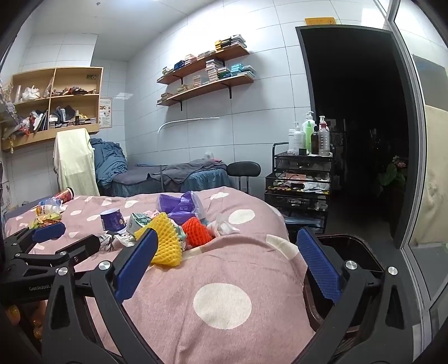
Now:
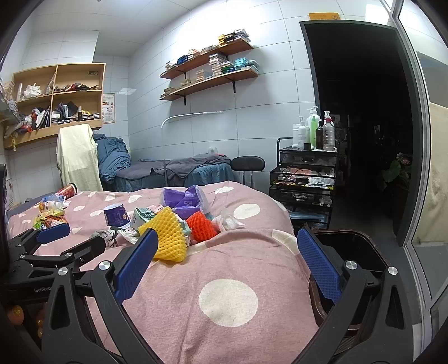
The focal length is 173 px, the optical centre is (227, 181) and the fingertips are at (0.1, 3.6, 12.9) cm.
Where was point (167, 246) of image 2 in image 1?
[162, 251]
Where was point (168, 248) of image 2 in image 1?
[164, 252]
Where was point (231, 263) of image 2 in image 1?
[225, 267]
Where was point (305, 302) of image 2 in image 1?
[299, 306]
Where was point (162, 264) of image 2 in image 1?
[158, 268]
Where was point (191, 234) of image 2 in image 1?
[187, 239]
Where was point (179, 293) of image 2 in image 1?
[174, 296]
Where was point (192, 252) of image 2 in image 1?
[187, 257]
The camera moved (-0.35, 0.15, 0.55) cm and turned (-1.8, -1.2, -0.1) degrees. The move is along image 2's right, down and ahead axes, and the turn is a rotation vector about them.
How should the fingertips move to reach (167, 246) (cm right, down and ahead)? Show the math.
Same point in image 1: (162, 251)
Lens distortion: too large to triangulate
Depth ≈ 24.9 cm
Right of the camera ≈ -9.6 cm
Down from the camera ≈ 10.5 cm
From the fingertips = (right, down, depth) - fingertips = (-9.6, 10.5, 24.9) - (0.1, 3.6, 12.9) = (-9.7, 6.9, 12.0) cm
Would closing now pinch that exact spot? no
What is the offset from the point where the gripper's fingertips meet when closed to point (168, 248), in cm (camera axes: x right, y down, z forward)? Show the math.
Same point in image 1: (164, 252)
Lens distortion: too large to triangulate
Depth ≈ 25.0 cm
Right of the camera ≈ -9.3 cm
Down from the camera ≈ 10.7 cm
From the fingertips = (right, down, depth) - fingertips = (-9.3, 10.7, 25.0) - (0.1, 3.6, 12.9) = (-9.4, 7.1, 12.1) cm
Would closing now pinch that exact spot? no
